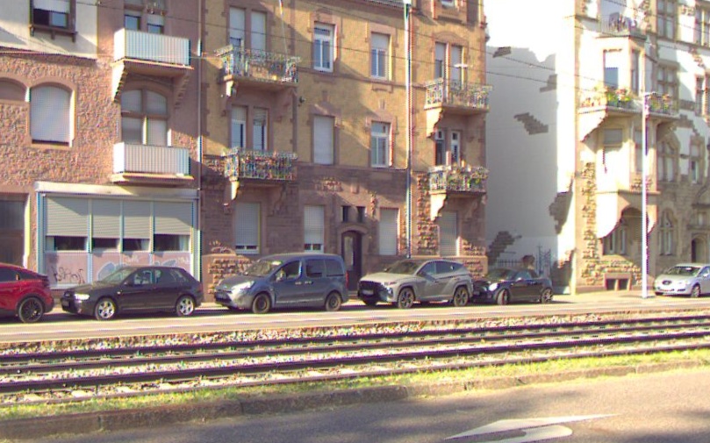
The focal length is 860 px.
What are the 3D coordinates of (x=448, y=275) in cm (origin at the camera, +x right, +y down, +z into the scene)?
(312, 185, 3137)

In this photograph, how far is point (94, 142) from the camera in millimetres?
27489

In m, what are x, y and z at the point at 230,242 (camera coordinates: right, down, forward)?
(-4.52, 0.73, 31.01)

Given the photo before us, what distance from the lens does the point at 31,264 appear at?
25.7 m

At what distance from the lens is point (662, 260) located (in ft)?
162

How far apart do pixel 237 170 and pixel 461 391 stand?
21.5m

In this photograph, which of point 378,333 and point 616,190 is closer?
point 378,333

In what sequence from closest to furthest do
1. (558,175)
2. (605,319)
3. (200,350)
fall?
(200,350)
(605,319)
(558,175)

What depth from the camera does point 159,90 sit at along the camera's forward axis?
29.4 meters

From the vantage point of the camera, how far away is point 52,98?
26712 millimetres

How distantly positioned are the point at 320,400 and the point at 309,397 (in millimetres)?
115

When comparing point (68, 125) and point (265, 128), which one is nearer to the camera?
point (68, 125)

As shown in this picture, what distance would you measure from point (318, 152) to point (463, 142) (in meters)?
7.86

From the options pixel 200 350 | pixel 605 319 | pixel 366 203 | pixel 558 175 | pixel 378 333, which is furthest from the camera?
pixel 558 175

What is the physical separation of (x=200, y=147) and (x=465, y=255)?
1388 cm

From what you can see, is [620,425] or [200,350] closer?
[620,425]

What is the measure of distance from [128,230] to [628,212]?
27838 millimetres

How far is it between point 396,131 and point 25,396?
1137 inches

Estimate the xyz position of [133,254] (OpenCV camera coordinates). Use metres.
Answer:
(-7.45, 1.08, 28.35)

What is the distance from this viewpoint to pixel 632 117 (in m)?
45.4

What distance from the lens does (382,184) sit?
36.1 m

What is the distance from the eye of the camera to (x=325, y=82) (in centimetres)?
3420

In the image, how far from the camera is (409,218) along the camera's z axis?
36771mm
